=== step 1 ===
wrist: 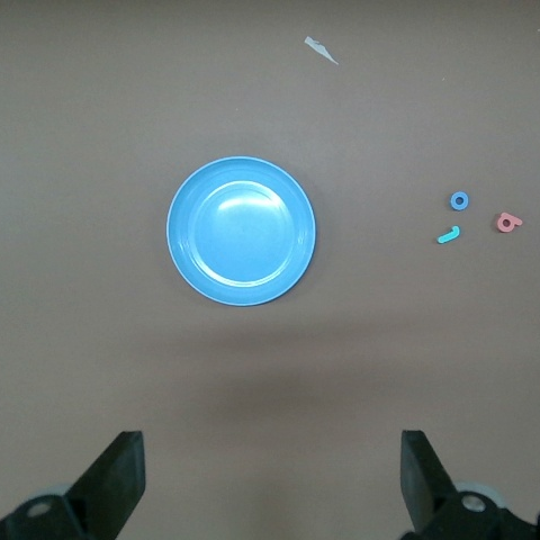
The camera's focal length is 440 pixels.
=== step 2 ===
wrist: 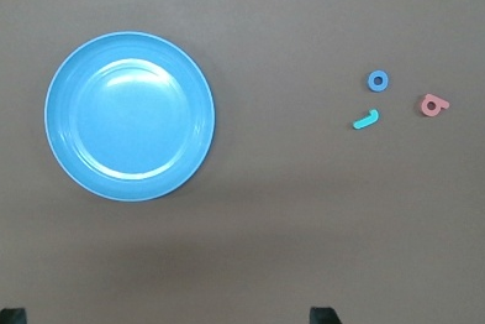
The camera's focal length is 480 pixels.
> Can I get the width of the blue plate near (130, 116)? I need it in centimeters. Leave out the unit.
19.9
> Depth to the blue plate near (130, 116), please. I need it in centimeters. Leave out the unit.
57.7
